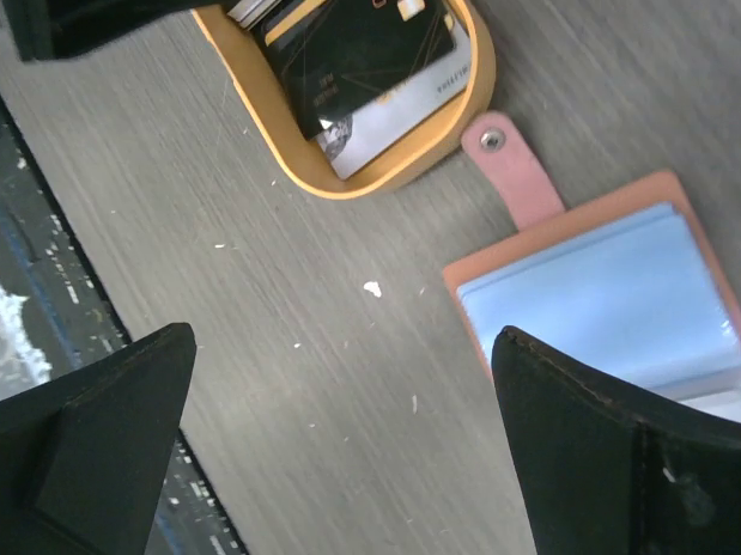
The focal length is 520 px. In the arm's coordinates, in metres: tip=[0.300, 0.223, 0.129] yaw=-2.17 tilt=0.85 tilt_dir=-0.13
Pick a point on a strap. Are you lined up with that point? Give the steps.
Strap: pixel (494, 145)
Spot straight below the gripper: (451, 282)
Error right in the image ≈ 0.023 m
Error up in the image ≈ 0.063 m
Image right, in the arm's axes = (cos(yaw), sin(yaw)) = (cos(-2.17), sin(-2.17)) = (-0.564, -0.826)
Image up, in the arm's axes = (-sin(yaw), cos(yaw)) = (0.826, -0.564)
Move = error right × image right + error up × image up = 0.023 × (-0.564, -0.826) + 0.063 × (0.826, -0.564) = (0.039, -0.055) m
Goal = tip + move = (0.300, 0.223) + (0.039, -0.055) = (0.339, 0.168) m
Length of the move = √(0.039² + (-0.055)²) = 0.067 m
Lined up (within 0.02 m)? 0.067 ≥ 0.02, so no
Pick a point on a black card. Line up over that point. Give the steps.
Black card: pixel (371, 37)
Spot straight below the gripper: (451, 282)
Error right in the image ≈ -0.035 m
Error up in the image ≈ 0.113 m
Image right, in the arm's axes = (cos(yaw), sin(yaw)) = (cos(-2.17), sin(-2.17)) = (-0.564, -0.826)
Image up, in the arm's axes = (-sin(yaw), cos(yaw)) = (0.826, -0.564)
Move = error right × image right + error up × image up = -0.035 × (-0.564, -0.826) + 0.113 × (0.826, -0.564) = (0.113, -0.035) m
Goal = tip + move = (0.300, 0.223) + (0.113, -0.035) = (0.413, 0.188) m
Length of the move = √(0.113² + (-0.035)²) = 0.118 m
Lined up already (within 0.02 m)? 0.118 ≥ 0.02, so no
